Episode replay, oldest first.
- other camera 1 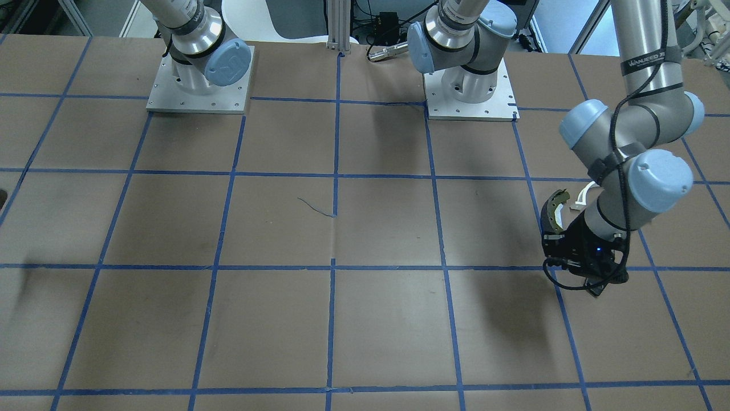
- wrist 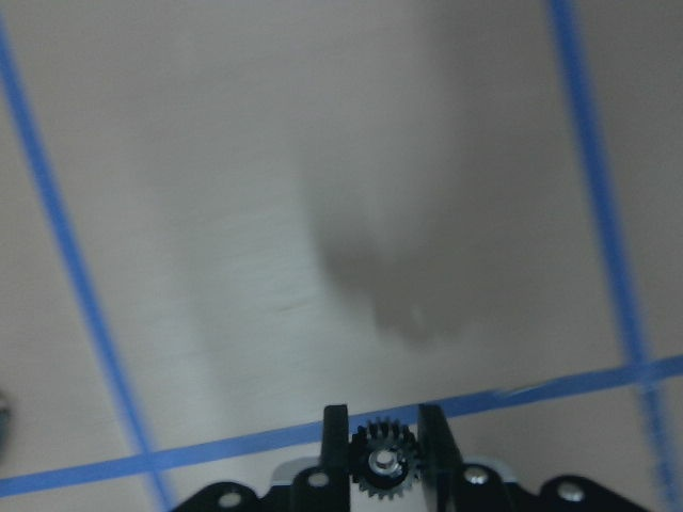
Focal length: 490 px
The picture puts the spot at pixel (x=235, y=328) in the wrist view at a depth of two hundred twenty-four millimetres.
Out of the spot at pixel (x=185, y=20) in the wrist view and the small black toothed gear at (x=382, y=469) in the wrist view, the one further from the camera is the spot at pixel (x=185, y=20) in the wrist view.
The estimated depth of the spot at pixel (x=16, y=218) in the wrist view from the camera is two hundred twenty-two millimetres.
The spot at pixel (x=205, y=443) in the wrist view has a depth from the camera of two hundred thirty-four millimetres.
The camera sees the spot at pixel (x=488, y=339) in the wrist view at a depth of two hundred eighteen millimetres.
